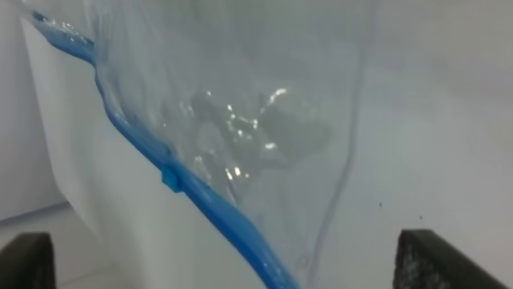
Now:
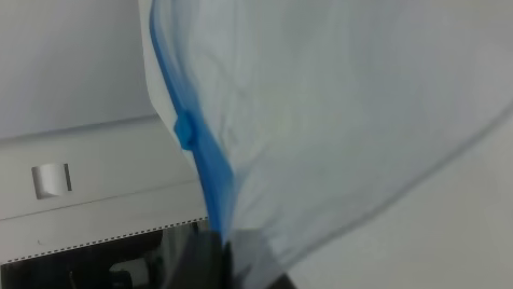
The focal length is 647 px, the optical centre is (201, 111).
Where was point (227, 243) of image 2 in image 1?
on the gripper
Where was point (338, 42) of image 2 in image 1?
[204, 111]
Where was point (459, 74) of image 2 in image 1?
[291, 126]
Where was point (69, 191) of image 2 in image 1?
out of view
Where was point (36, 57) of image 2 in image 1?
out of view
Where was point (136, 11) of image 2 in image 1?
[36, 104]
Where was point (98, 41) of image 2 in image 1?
[1, 137]
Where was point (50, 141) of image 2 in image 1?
out of view
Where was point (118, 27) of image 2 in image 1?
[19, 122]
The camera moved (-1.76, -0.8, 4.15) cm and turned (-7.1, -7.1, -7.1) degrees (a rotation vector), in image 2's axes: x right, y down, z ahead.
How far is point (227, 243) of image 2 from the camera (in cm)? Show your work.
In image 1: it moves with the camera, so can't triangulate
Depth ≈ 11.0 cm
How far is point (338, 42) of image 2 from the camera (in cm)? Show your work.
In image 1: (204, 111)
Lens distortion: small
Corrected for the turn = (204, 111) rotated by (7.1, 7.1, 7.1) degrees = (290, 36)
Disparity in x = 290 - 338 = -48 px
Pixels from centre = 290 - 201 = 89 px
Depth = (focal length · move right - pixels from centre · move ahead) / disparity = (647 · (-1.76) - 89 · 4.15) / (-48) = (-1138.72 - 369.35) / (-48) = -1508.07 / (-48) = 31.4 cm
